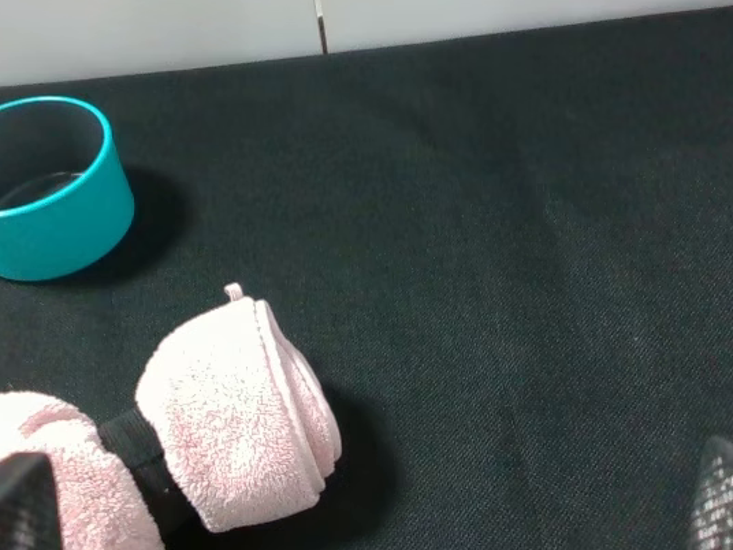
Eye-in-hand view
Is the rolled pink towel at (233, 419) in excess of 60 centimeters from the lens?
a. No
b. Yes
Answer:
a
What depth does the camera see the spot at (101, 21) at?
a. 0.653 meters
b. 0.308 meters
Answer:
a
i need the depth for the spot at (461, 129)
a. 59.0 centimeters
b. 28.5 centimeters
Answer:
a
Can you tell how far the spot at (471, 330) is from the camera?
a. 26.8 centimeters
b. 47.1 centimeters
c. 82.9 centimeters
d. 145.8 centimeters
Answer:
b
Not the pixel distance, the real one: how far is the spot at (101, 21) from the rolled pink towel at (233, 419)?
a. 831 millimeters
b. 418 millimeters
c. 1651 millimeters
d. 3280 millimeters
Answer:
b
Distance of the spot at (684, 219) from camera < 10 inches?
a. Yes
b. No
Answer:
b
